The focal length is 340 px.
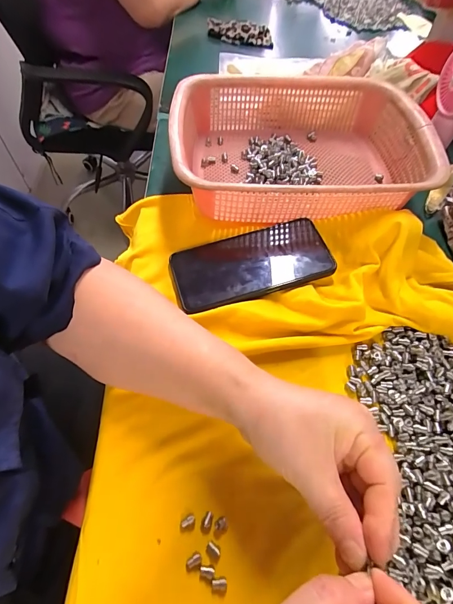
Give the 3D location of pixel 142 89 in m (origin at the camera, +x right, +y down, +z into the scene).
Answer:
(-0.216, -0.544, 0.871)

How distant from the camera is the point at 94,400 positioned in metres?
0.452

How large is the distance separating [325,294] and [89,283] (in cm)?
22.1

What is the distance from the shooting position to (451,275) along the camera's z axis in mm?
358

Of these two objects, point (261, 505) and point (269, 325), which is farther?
point (269, 325)

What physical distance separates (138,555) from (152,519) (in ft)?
0.072

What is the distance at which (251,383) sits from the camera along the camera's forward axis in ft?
0.725

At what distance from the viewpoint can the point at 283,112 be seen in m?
0.470

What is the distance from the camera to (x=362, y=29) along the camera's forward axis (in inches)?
28.96

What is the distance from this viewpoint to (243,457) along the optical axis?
0.270 meters

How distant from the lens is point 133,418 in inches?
10.94

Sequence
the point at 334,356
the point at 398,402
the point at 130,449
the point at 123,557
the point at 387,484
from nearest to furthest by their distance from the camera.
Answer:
the point at 387,484 → the point at 123,557 → the point at 130,449 → the point at 398,402 → the point at 334,356

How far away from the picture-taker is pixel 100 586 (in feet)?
0.734

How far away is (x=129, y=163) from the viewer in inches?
54.92

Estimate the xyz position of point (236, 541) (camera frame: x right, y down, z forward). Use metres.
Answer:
(0.007, 0.171, 0.241)

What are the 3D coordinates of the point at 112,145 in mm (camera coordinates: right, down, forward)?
(-348, -479, 1041)

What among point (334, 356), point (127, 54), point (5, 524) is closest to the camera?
point (5, 524)

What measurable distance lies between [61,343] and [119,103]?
91.1cm

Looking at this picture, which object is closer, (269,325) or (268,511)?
(268,511)

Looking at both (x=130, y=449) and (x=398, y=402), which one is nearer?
(x=130, y=449)

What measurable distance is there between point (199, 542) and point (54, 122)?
1.155 metres

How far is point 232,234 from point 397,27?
2.451 feet

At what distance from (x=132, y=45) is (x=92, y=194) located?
0.706m
